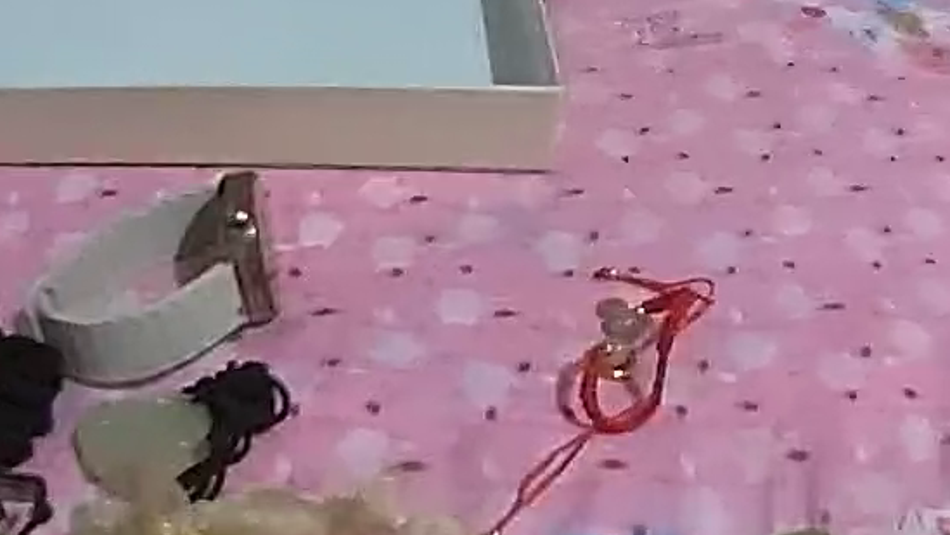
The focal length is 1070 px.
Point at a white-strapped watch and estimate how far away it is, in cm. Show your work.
Position in the image: (151, 312)
Edge pixels: (51, 342), (263, 236)
Size in the image = √((263 − 51)² + (342 − 236)²) = 237 px
Real size ≈ 6.5 cm
Depth = focal length × real size / size in the image = 1070 × 6.5 / 237 = 29.3 cm
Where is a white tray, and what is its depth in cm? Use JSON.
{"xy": [210, 7], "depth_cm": 45.6}
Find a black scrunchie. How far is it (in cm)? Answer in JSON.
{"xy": [18, 367], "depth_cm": 27.4}
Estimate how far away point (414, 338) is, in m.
0.31
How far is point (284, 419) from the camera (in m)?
0.28
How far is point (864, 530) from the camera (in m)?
0.26
